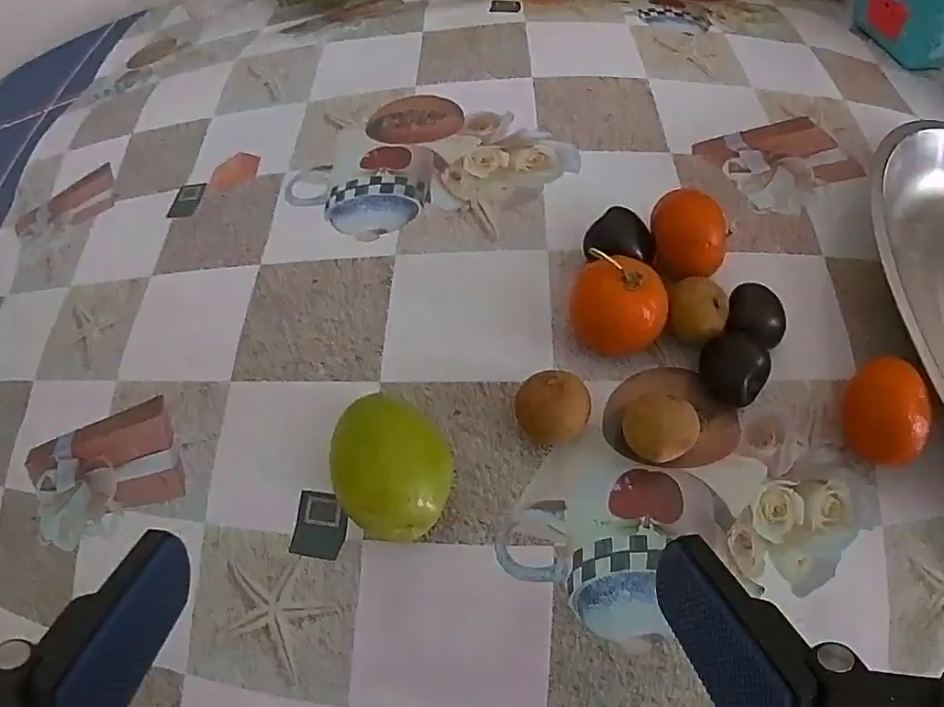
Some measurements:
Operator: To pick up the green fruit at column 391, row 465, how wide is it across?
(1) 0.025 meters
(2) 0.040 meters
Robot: (2)
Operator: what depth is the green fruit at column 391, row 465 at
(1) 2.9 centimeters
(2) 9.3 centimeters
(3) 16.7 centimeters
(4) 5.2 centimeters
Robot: (3)
